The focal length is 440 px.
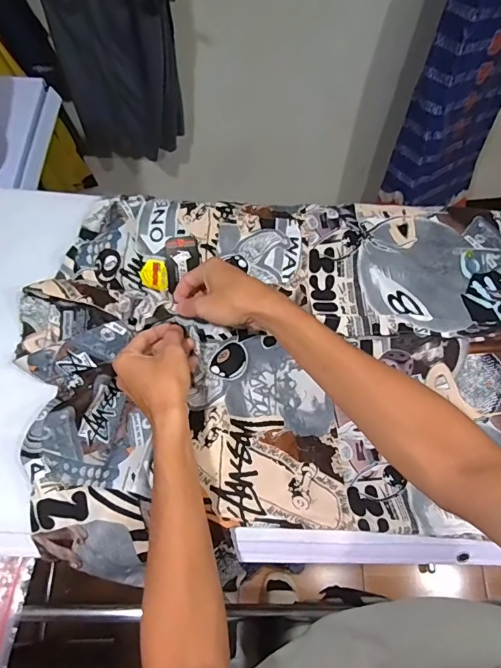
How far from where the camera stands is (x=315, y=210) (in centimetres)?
65.9

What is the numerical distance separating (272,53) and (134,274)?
1.184 m

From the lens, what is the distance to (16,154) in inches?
34.80

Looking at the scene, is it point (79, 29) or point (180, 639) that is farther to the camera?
point (79, 29)

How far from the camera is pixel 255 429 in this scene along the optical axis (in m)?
0.521

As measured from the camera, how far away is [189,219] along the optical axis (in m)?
0.660

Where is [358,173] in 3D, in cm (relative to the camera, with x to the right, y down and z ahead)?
(40.6, -58.2, 171.4)

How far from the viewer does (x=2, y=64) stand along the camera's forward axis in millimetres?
1193

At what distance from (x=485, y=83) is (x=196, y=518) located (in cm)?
157.3

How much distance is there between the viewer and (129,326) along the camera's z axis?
1.855ft

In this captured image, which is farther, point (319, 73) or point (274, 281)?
point (319, 73)

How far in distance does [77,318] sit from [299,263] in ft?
0.990

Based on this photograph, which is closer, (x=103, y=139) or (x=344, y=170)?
(x=103, y=139)

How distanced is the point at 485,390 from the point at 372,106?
1355 mm

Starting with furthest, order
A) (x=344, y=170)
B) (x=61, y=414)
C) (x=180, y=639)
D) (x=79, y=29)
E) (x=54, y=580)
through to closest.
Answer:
(x=344, y=170)
(x=79, y=29)
(x=54, y=580)
(x=61, y=414)
(x=180, y=639)

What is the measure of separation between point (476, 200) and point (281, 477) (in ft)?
7.202

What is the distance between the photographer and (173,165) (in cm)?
167.2

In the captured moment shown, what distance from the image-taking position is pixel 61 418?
0.500 meters

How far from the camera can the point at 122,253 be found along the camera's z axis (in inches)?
24.04

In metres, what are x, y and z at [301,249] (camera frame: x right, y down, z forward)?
(0.073, -0.113, 0.632)

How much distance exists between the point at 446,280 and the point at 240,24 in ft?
3.880

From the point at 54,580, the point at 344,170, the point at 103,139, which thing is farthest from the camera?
the point at 344,170

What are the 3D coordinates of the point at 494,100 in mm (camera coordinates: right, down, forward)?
(799, -748, 1512)
